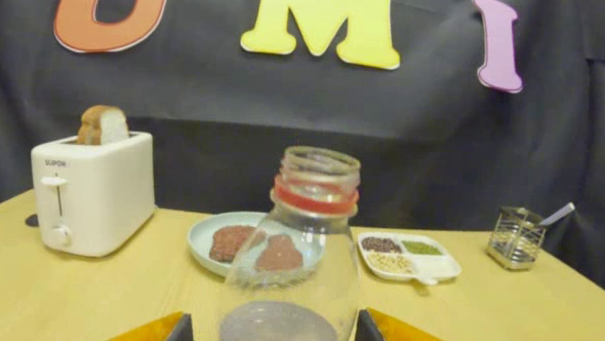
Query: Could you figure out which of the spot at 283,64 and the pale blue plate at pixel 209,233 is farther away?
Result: The spot at 283,64
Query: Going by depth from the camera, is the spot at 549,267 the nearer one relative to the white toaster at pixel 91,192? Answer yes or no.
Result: No
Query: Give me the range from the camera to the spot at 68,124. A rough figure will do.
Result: Around 593mm
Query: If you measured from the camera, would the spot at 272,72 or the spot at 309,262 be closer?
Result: The spot at 309,262
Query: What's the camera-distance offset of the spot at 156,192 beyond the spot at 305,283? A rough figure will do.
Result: Around 514mm
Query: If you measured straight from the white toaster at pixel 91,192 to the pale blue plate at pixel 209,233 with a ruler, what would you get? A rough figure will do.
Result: Around 170mm
